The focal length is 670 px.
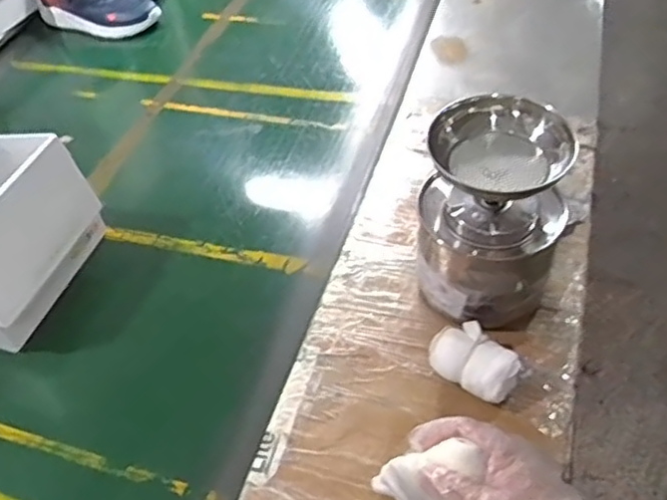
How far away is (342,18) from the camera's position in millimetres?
1314

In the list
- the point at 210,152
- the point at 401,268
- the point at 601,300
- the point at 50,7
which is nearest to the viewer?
the point at 401,268

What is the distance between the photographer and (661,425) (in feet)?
4.60

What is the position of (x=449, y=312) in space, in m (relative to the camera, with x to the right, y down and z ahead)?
(0.118, 0.064, 0.685)

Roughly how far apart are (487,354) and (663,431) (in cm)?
97.6

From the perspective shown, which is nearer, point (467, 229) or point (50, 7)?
point (467, 229)

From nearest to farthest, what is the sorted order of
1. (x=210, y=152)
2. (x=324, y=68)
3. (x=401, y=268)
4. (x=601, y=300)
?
(x=401, y=268) < (x=210, y=152) < (x=324, y=68) < (x=601, y=300)

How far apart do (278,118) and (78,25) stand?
549mm

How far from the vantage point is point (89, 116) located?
128.7 cm

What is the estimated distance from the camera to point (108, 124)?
4.251 ft

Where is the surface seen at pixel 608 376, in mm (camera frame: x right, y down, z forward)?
(607, 280, 1480)

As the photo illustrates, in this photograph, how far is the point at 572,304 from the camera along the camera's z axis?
71.6 centimetres

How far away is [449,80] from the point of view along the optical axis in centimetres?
105.2

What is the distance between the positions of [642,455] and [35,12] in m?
1.51

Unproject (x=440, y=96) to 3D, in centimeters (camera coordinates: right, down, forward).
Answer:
(15.8, -22.8, 98.9)

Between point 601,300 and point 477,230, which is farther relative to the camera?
point 601,300

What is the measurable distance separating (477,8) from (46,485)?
38.74 inches

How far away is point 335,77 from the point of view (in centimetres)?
114.6

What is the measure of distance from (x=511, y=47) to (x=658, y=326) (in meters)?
0.94

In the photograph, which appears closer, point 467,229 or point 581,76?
point 467,229

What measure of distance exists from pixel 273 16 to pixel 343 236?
73.5cm

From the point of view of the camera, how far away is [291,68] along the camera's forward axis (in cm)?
114.4

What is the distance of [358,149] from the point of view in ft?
3.12
